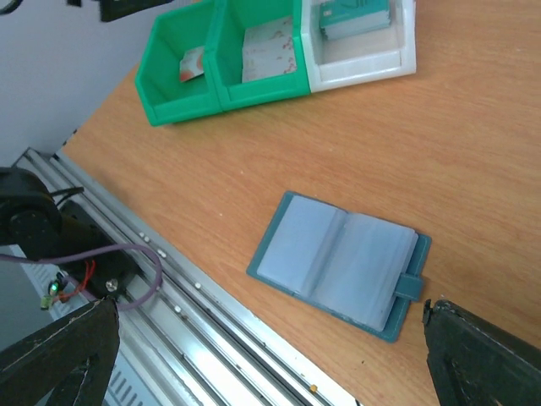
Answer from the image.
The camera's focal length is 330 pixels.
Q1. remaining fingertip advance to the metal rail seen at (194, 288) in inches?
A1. 8.9 inches.

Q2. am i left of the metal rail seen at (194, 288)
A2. no

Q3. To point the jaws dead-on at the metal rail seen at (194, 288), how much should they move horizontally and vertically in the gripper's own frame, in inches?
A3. Left 3.4 inches; down 7.2 inches.

